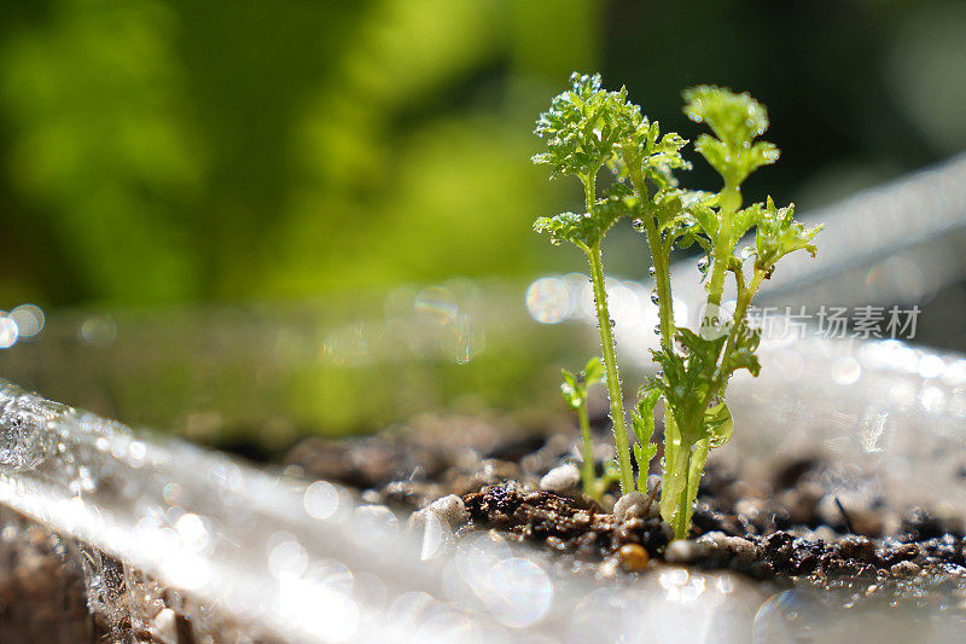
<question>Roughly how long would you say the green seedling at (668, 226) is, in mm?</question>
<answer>50 millimeters</answer>
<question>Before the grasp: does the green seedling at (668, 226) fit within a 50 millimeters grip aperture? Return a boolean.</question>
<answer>True</answer>
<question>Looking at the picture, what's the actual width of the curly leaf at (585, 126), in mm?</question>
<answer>12 millimeters</answer>
